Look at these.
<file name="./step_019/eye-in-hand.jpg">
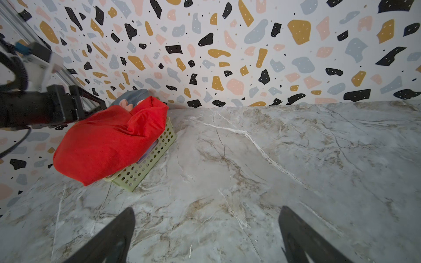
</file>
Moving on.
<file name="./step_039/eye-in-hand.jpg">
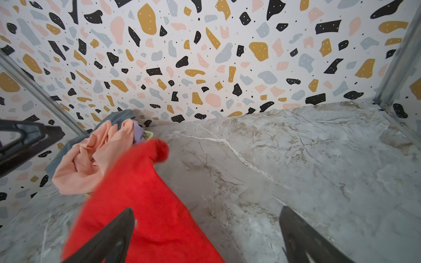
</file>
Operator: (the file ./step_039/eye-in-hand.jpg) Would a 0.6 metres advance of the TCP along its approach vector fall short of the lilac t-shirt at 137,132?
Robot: No.
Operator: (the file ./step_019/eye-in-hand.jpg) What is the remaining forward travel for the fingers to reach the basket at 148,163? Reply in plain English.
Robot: Looks like 0.260 metres.
